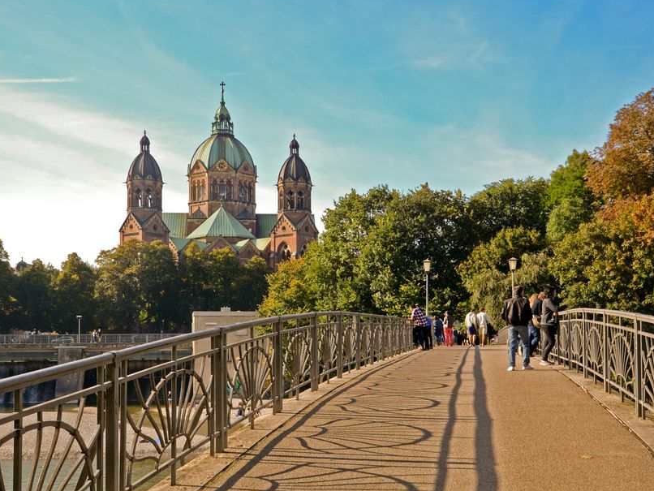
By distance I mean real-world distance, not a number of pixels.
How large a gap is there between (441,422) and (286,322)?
2277 millimetres

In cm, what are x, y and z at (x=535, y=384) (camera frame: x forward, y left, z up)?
(1172, -315, -210)

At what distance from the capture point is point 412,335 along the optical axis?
29.7 m

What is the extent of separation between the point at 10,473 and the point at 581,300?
101ft

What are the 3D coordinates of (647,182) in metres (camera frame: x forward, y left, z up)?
(35.41, -14.77, 2.92)

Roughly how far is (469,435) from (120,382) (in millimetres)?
3737

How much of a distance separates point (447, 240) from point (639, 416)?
47041 millimetres

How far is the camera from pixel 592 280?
32.1 metres

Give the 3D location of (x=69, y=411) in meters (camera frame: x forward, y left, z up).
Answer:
(4.44, 1.39, -0.91)

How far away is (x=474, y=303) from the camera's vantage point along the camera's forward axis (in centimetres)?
4491

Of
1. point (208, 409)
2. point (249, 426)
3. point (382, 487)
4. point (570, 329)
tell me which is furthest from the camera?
point (570, 329)

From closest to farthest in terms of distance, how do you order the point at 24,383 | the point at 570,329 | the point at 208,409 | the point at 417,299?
1. the point at 24,383
2. the point at 208,409
3. the point at 570,329
4. the point at 417,299

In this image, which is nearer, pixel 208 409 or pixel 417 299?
pixel 208 409

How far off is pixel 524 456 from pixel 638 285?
2701 centimetres

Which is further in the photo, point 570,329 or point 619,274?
point 619,274

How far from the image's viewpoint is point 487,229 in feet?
181

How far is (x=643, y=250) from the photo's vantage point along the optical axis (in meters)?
31.0

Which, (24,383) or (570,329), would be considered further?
(570,329)

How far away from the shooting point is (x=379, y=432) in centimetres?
760

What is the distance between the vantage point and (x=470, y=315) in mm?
32923

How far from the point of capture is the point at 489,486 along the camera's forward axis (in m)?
5.47

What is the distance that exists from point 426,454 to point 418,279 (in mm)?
47081

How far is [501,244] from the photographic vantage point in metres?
48.6
